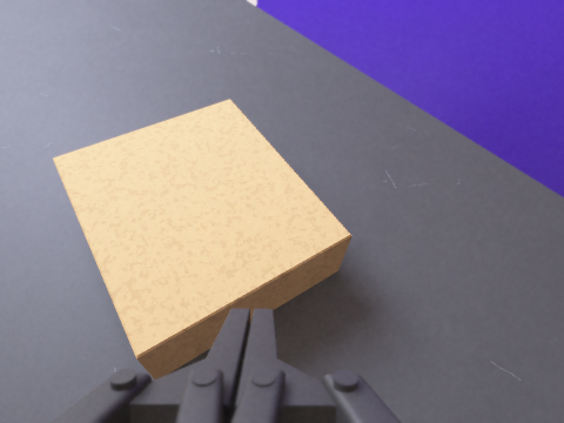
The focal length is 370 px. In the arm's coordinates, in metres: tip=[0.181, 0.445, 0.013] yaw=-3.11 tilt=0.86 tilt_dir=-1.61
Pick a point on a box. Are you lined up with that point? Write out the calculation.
Box: at (197, 228)
Spot straight below the gripper: (251, 391)
Offset right in the picture ≈ -0.029 m
Offset up in the picture ≈ 0.065 m
Picture right, in the arm's axes = (cos(yaw), sin(yaw)) = (cos(-3.11), sin(-3.11)) = (-1.000, -0.032)
Picture up, in the arm's axes = (-sin(yaw), cos(yaw)) = (0.032, -1.000)
Move = offset right * picture right + offset up * picture up = -0.029 * (-1.000, -0.032) + 0.065 * (0.032, -1.000) = (0.031, -0.064) m
Target = tip + move = (0.181, 0.445) + (0.031, -0.064) = (0.212, 0.381) m
Distance to move = sqrt(0.031^2 + (-0.064)^2) = 0.071 m
Lined up (within 0.02 m)? 0.071 >= 0.02, so no
